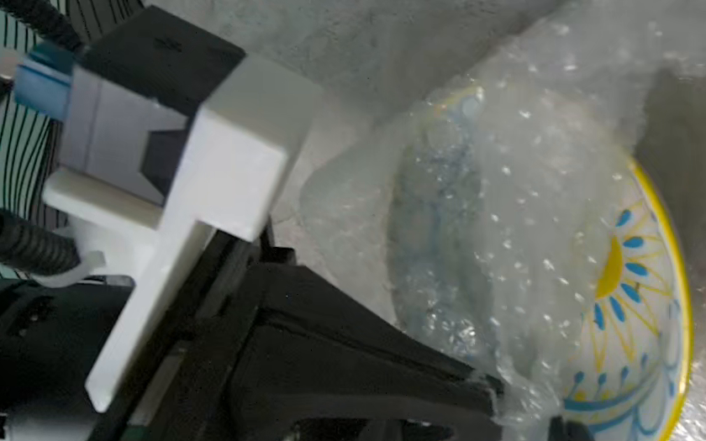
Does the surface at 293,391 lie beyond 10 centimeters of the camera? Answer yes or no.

yes

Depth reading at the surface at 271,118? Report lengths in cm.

13.4 centimeters

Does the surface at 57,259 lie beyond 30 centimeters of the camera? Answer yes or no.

no

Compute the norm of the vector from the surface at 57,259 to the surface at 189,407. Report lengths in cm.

5.0 centimeters

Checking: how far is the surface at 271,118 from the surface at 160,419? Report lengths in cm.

7.7 centimeters

